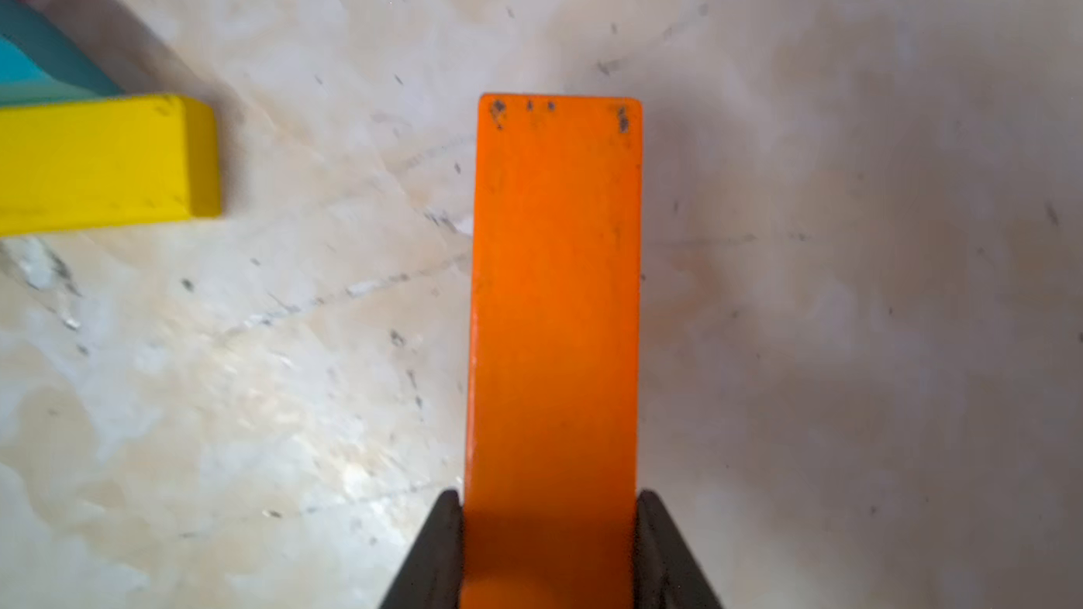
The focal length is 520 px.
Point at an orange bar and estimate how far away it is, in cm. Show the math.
Pixel: (556, 269)
Endpoints: (469, 381), (636, 385)
Size in pixels = sqrt((636 - 469)**2 + (385 - 381)**2) = 167 px
Real size ~ 2.8 cm
Depth = focal length * real size / size in pixels = 520 * 2.8 / 167 = 8.7 cm
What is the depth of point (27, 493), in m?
0.145
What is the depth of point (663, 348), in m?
0.152
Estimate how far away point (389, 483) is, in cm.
14.8
